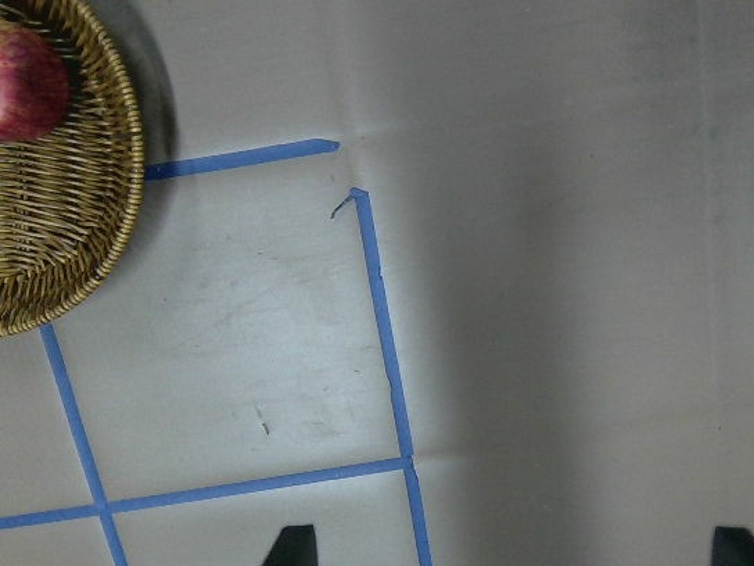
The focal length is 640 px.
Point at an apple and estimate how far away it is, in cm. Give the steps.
Pixel: (35, 93)
Endpoints: (34, 32), (34, 139)
Apparent span = 139 - 32 = 107 px
Real span ≈ 6.0 cm
Depth = focal length · real span / apparent span = 640 · 6.0 / 107 = 35.9 cm
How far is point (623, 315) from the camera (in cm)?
46.5
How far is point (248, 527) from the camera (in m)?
0.495
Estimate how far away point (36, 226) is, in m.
0.431
